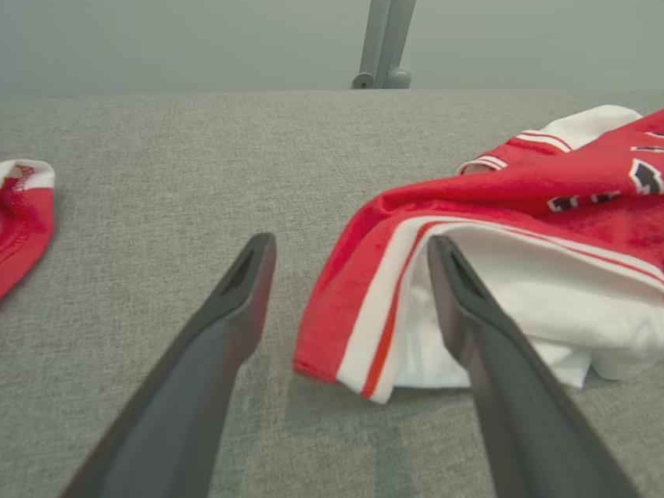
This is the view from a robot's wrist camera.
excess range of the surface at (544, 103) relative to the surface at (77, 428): 212 millimetres
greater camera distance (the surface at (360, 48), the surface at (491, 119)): the surface at (360, 48)
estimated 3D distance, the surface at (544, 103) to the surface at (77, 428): 408 millimetres
